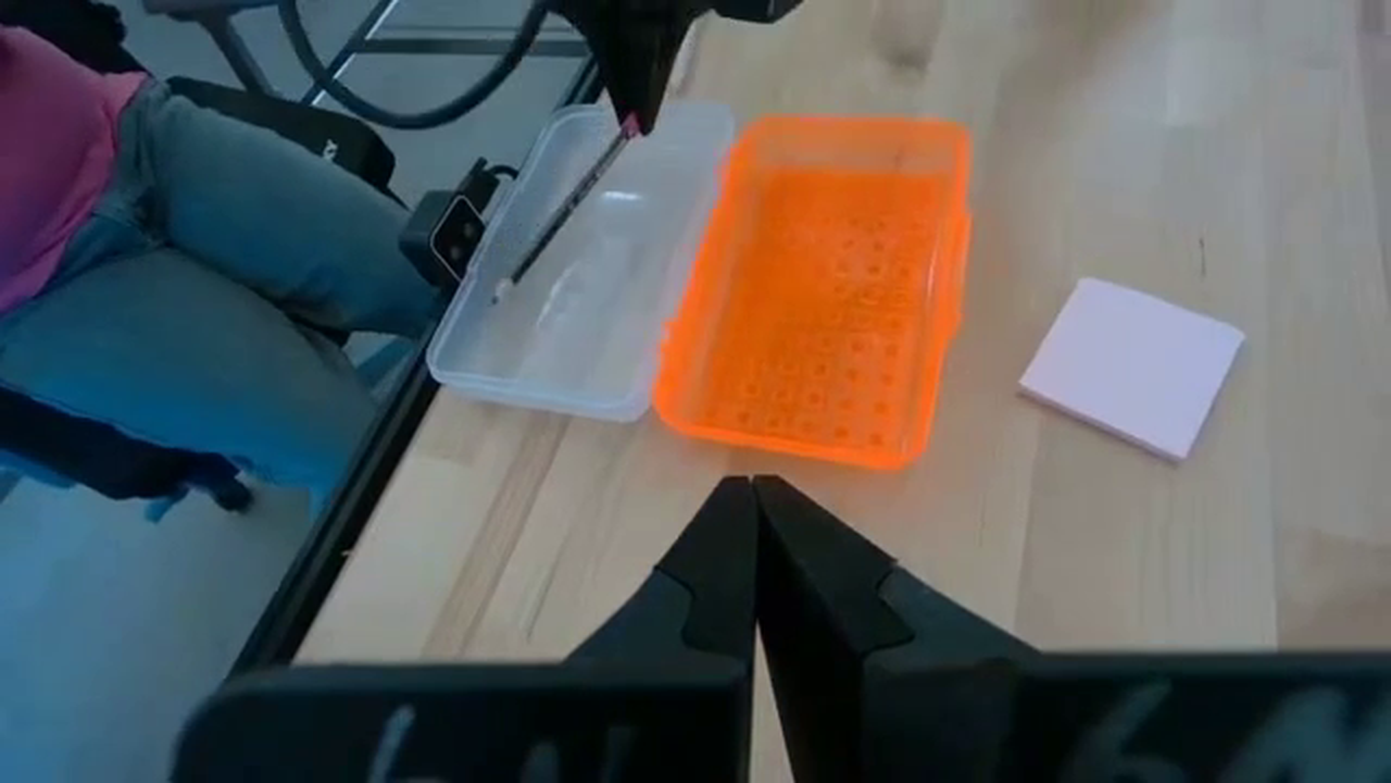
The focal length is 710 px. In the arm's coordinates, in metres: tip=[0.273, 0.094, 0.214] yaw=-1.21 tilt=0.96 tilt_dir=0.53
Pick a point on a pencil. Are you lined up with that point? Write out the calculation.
Pencil: at (570, 205)
Spot straight below the gripper: (838, 723)
Offset right in the image: about -0.144 m
Offset up in the image: about 0.321 m
Image right, in the arm's axes = (cos(yaw), sin(yaw)) = (cos(-1.21), sin(-1.21)) = (0.353, -0.936)
Image up, in the arm's axes = (-sin(yaw), cos(yaw)) = (0.936, 0.353)
Move = offset right * image right + offset up * image up = -0.144 * (0.353, -0.936) + 0.321 * (0.936, 0.353) = (0.250, 0.248) m
New position = tip + move = (0.273, 0.094) + (0.250, 0.248) = (0.523, 0.342) m
Length of the move = sqrt(0.250^2 + 0.248^2) = 0.352 m
Lined up (within 0.02 m)? 0.352 >= 0.02, so no
